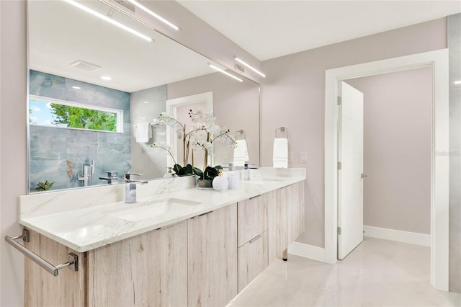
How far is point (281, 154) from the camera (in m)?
2.88
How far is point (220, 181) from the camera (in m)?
1.91
